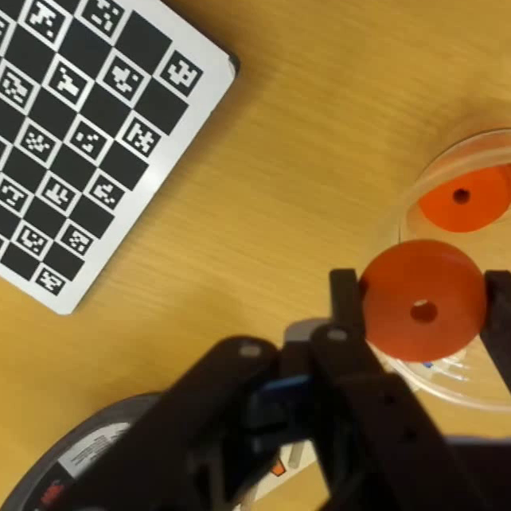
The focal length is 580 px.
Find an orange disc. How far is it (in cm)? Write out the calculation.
Location: (422, 281)
Endpoints: (416, 240), (432, 360)
Size in the image = √((432 - 416)² + (360 - 240)²) = 121 px
Real size ≈ 3.4 cm
Distance from the camera = focal length × real size / size in the image = 580 × 3.4 / 121 = 16.3 cm
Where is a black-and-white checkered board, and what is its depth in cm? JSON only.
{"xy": [18, 87], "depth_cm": 27.4}
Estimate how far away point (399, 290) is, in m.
0.155
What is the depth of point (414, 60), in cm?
25.6
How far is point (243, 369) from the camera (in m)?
0.112
